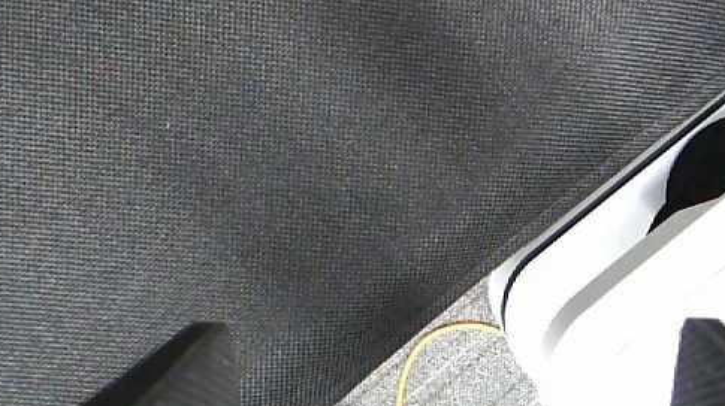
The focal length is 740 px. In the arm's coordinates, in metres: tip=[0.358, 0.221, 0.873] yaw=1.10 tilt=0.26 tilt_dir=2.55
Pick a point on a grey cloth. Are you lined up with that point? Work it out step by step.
Grey cloth: at (292, 91)
Going straight down, the gripper lands at: (431, 230)
Offset right in the image ≈ -0.049 m
Offset up in the image ≈ 0.047 m
Image right, in the arm's axes = (cos(yaw), sin(yaw)) = (cos(1.10), sin(1.10)) = (0.454, 0.891)
Image up, in the arm's axes = (-sin(yaw), cos(yaw)) = (-0.891, 0.454)
Move = offset right · image right + offset up · image up = -0.049 · (0.454, 0.891) + 0.047 · (-0.891, 0.454) = (-0.064, -0.022) m
Target = tip + move = (0.358, 0.221) + (-0.064, -0.022) = (0.294, 0.199) m
Distance to move = √((-0.064)² + (-0.022)²) = 0.068 m
Lined up (within 0.02 m)? 0.068 ≥ 0.02, so no
